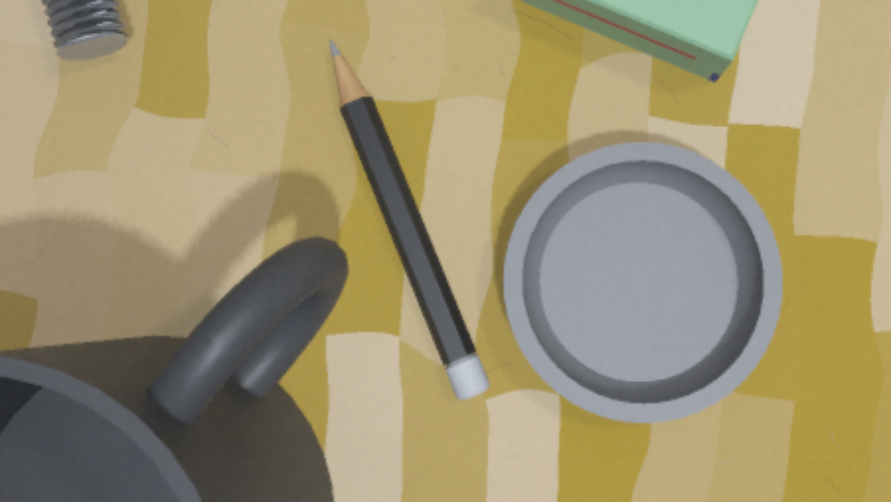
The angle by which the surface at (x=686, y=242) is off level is 0 degrees.
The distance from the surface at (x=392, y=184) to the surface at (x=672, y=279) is 6.8 cm.
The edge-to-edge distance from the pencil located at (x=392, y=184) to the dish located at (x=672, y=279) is 1.1 cm.
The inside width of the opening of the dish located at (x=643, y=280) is 5.3 cm.
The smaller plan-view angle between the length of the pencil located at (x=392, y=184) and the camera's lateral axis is 68 degrees.
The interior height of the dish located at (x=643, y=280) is 1.1 cm.
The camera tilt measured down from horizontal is 85 degrees.
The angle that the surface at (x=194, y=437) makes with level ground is 90 degrees.
